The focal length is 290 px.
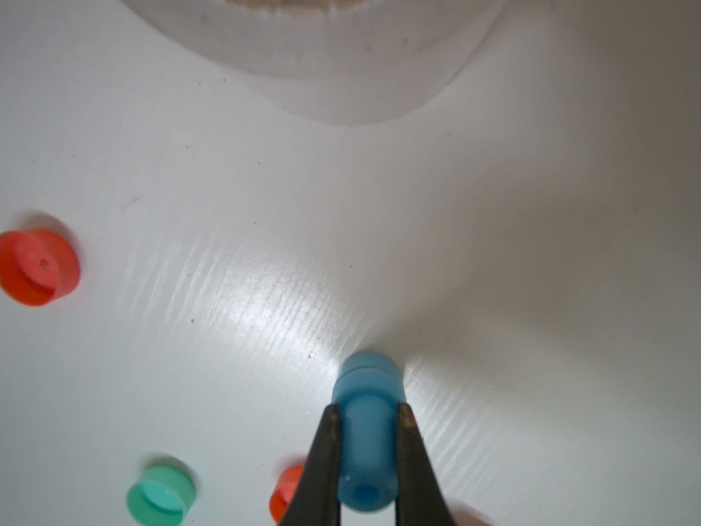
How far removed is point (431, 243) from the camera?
10.2 centimetres

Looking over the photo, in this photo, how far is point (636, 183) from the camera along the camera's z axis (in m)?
0.090

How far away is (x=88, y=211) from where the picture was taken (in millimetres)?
112

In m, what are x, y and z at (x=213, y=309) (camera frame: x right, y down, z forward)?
(-0.052, 0.016, 0.116)

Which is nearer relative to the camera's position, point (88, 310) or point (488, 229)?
point (488, 229)

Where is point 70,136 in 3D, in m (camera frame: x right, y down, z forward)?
(-0.095, -0.040, 0.106)

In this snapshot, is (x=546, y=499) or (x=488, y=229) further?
(x=546, y=499)

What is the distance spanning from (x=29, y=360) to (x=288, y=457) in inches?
4.45

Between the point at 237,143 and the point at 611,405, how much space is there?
165 millimetres

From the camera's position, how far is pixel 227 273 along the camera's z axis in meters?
0.112

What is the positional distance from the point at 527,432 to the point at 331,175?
0.121m

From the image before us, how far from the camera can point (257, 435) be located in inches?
5.05

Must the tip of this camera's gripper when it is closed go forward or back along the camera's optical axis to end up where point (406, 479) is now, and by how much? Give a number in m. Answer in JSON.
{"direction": "back", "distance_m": 0.035}

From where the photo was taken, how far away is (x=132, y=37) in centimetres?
9.6

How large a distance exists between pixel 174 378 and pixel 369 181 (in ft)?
0.355

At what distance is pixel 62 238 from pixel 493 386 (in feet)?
0.560

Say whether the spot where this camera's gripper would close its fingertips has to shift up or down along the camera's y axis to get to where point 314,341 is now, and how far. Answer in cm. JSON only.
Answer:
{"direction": "up", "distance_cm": 2.1}

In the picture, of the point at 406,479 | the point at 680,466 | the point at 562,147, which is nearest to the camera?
the point at 406,479

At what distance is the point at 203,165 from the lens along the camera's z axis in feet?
0.338

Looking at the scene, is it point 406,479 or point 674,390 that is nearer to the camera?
point 406,479

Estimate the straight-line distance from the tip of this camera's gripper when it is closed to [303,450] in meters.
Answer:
0.049

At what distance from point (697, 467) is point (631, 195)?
11.0cm

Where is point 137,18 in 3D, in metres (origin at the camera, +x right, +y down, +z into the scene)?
(-0.066, -0.071, 0.094)

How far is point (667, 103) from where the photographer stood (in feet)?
0.277

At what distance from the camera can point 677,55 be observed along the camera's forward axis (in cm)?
8.1

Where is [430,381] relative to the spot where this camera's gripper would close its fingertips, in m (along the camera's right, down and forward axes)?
(0.026, -0.006, 0.019)

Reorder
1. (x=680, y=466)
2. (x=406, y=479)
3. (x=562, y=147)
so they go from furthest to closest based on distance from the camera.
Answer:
(x=680, y=466) > (x=562, y=147) > (x=406, y=479)
